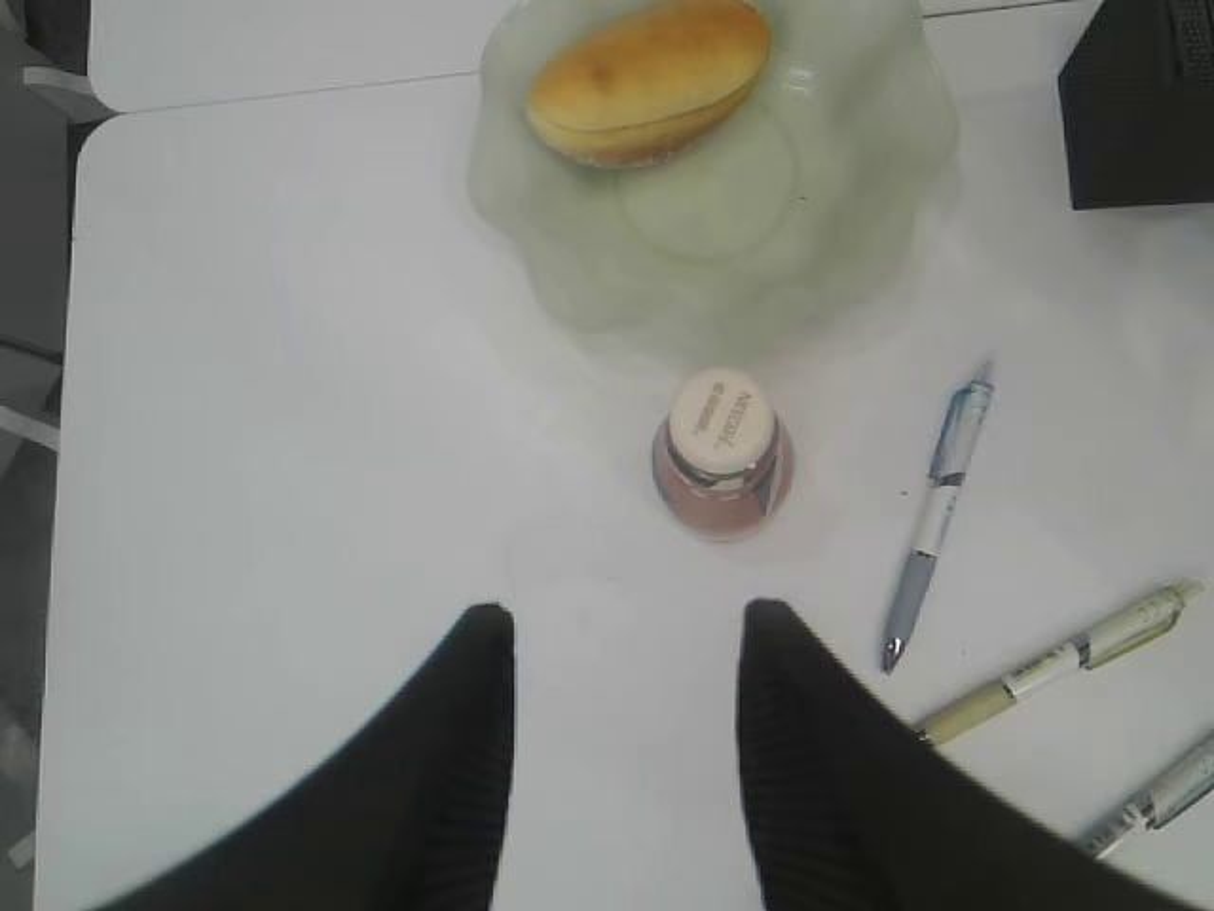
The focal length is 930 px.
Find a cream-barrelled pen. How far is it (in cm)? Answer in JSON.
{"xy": [1148, 617], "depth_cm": 40.1}
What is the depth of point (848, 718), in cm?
8.8
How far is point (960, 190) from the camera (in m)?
0.453
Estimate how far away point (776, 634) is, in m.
0.107
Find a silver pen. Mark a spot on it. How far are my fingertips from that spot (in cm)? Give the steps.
Where the fingertips would meet: pixel (625, 670), depth ≈ 12.0 cm
Silver pen: pixel (968, 409), depth ≈ 42.5 cm
Ahead = object depth - fingertip depth = 42.5 - 12.0 = 30.5 cm
Right of the fingertips ≈ 16.1 cm
Down from the fingertips ≈ -3.9 cm
Total distance = √(ahead² + right² + down²) = √(30.5² + 16.1² + (-3.9)²) = 34.7 cm
